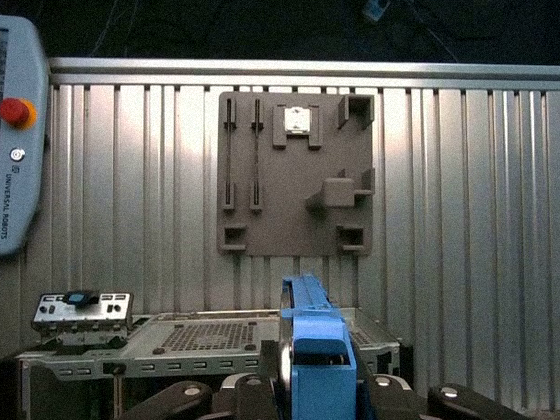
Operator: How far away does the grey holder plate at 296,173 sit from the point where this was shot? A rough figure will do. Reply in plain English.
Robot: 0.49 meters, roughly.
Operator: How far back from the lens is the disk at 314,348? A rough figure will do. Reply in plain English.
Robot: The camera is 0.11 meters from the disk at 314,348.
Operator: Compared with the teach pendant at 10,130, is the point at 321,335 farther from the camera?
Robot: no
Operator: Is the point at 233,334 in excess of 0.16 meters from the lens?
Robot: yes
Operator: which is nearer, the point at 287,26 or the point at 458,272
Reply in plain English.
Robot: The point at 458,272 sits closer.
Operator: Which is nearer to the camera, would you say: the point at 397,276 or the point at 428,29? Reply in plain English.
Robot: Closer: the point at 397,276
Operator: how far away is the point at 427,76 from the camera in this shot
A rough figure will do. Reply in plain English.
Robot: It's roughly 0.51 meters from the lens.
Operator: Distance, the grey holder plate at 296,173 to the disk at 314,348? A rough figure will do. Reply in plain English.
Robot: Close to 0.39 meters.
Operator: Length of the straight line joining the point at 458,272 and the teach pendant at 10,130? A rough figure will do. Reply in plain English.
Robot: Somewhere around 0.61 meters.
